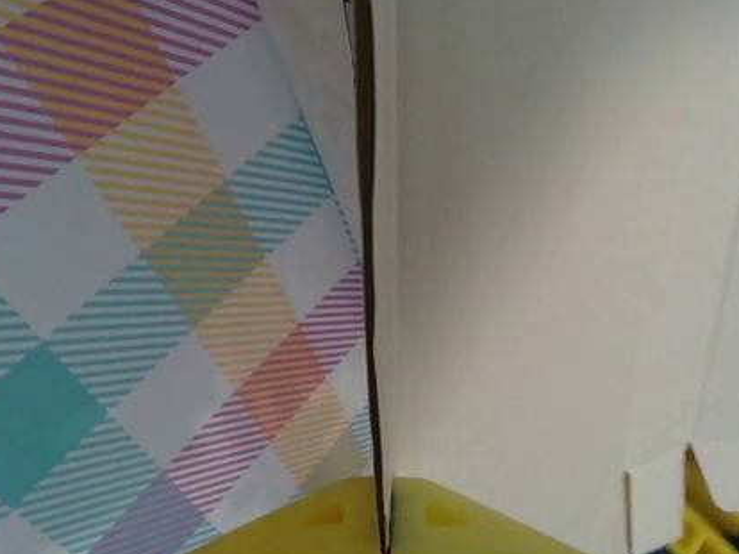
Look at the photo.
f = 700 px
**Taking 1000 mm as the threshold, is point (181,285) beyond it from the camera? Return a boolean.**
false

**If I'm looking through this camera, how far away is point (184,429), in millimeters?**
I'd estimate 591 mm.

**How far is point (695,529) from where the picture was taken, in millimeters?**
Depth: 178 mm.

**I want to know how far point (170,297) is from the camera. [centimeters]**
Point (170,297) sits about 53.5 cm away.

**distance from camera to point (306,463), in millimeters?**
That's 740 mm.

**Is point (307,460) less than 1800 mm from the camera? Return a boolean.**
true

